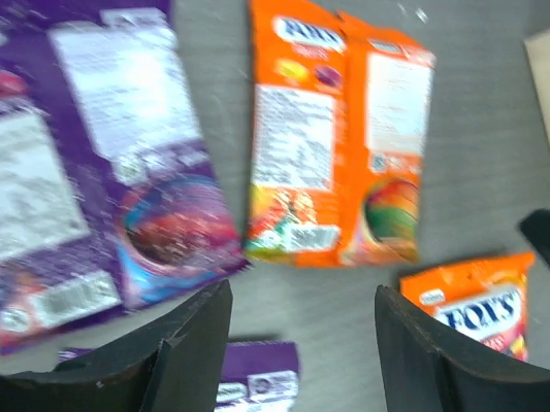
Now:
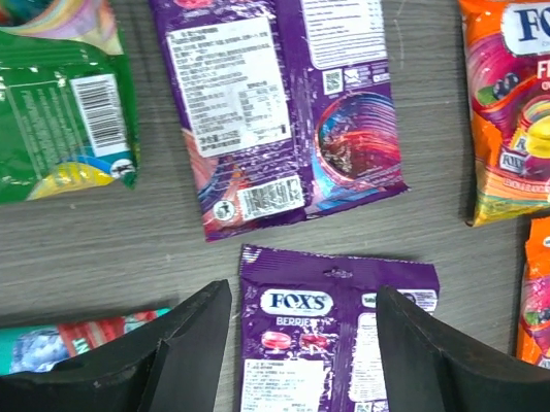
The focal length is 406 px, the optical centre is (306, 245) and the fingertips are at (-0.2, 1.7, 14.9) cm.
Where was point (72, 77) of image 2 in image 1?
out of view
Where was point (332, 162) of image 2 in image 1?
[145, 252]
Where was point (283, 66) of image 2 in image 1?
[62, 160]
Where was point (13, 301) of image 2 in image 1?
out of view
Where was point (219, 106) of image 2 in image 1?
out of view
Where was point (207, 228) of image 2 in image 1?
out of view
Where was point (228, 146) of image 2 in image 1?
[6, 251]
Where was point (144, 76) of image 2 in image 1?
out of view
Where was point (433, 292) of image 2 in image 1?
[293, 373]
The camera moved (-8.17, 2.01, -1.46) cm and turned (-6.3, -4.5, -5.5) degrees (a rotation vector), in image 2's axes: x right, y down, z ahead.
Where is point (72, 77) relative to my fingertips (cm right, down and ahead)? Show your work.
In image 1: out of view, so can't triangulate
Estimated depth ≈ 17.9 cm
Right of the camera ≈ -10.5 cm
Down from the camera ≈ -7.5 cm
From the fingertips = (right, down, depth) - fingertips = (-10.5, -7.5, 17.9) - (-0.2, 1.7, 14.9) = (-10.3, -9.2, 3.0) cm
Would the fingertips close on that exact spot? no
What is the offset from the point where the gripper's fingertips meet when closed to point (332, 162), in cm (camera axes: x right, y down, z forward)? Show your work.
In image 1: (145, 252)
Lens distortion: small
Without the rotation = (145, 252) rotated by (6.3, 4.5, 5.5) degrees = (182, 194)
Disparity in x = 182 - 332 = -150 px
Pixels from centre = 182 - 306 = -124 px
Depth = (focal length * move right - pixels from centre * move ahead) / disparity = (406 * (-8.17) - (-124) * (-1.46)) / (-150) = (-3317.02 - 181.04) / (-150) = -3498.06 / (-150) = 23.3 cm
Right of the camera = (x - centre x) * depth / focal length = (332 - 306) * 23.3 / 406 = 1.5 cm
Down from the camera = (y - centre y) * depth / focal length = (162 - 245) * 23.3 / 406 = -4.8 cm
From the fingertips = (right, down, depth) - fingertips = (1.5, -4.8, 23.3) - (-0.2, 1.7, 14.9) = (1.7, -6.5, 8.4) cm
Would the fingertips close on that exact spot? no
